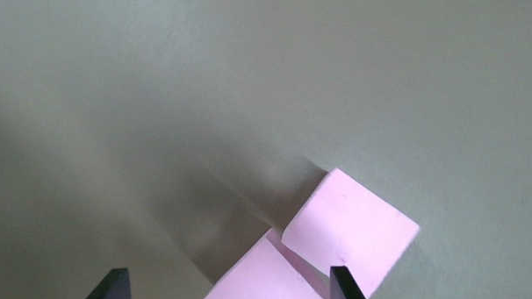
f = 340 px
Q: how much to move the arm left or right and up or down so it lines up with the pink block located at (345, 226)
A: The horizontal and vertical correction to target the pink block located at (345, 226) is 7.0cm right and 0.4cm up.
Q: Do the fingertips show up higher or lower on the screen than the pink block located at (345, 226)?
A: In the image, the fingertips appear lower than the pink block located at (345, 226).
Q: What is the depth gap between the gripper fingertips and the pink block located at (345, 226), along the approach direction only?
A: The remaining forward travel before the fingers are even with the pink block located at (345, 226) is 5.2cm.
